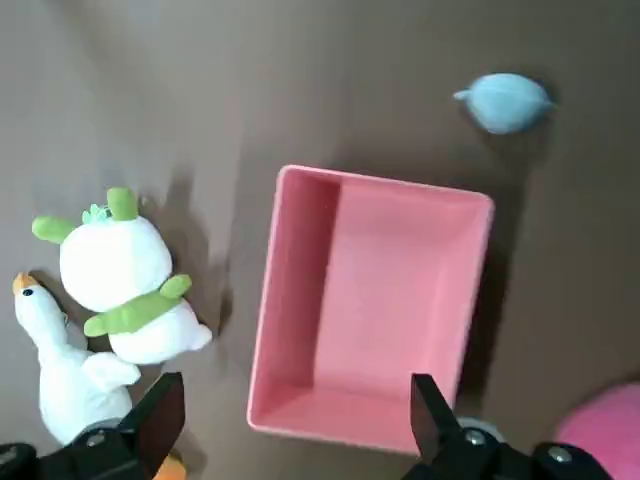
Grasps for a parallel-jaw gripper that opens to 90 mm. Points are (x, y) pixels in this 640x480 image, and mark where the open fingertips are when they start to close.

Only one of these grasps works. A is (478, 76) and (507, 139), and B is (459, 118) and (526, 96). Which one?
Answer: A

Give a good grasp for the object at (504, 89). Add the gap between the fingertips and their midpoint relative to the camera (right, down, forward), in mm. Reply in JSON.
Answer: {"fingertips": [[488, 71], [521, 134]], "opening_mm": 90, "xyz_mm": [231, -174, 483]}

